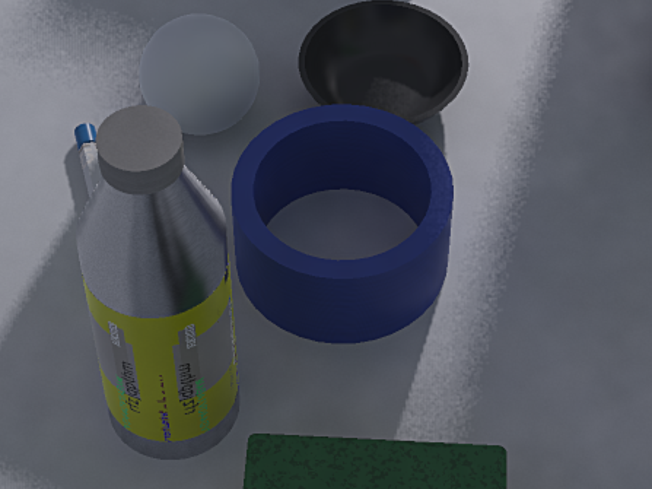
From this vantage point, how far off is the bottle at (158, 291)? 66.2cm.
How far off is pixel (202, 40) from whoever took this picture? 82.4cm.
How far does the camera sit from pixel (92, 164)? 84.1cm.
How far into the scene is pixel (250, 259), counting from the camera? 77.8cm.
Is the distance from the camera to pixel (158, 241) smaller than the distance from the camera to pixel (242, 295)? Yes.
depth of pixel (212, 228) 66.8cm.
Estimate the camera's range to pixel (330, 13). 87.9cm.
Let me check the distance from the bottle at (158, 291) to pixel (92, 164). 19.2cm.
